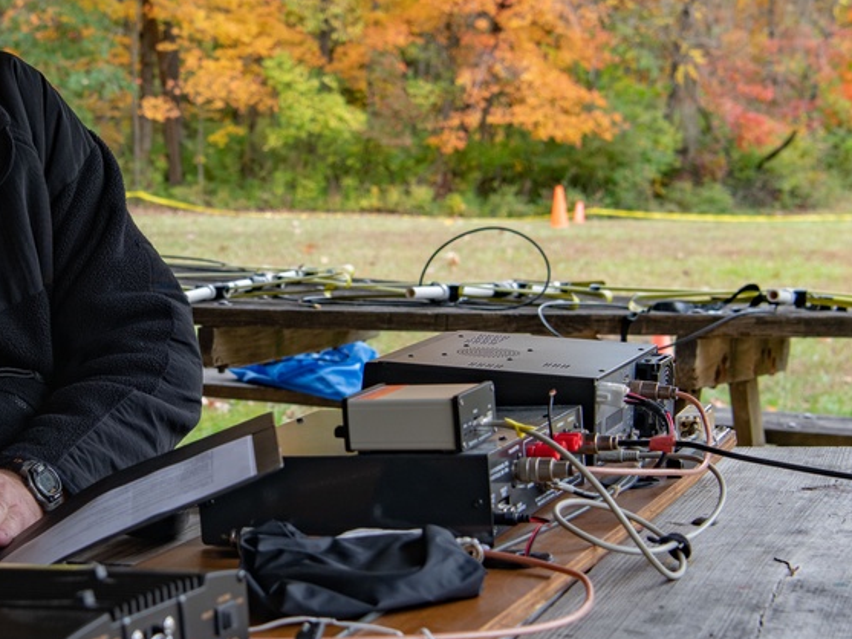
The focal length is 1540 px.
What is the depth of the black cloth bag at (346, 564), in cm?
133.6
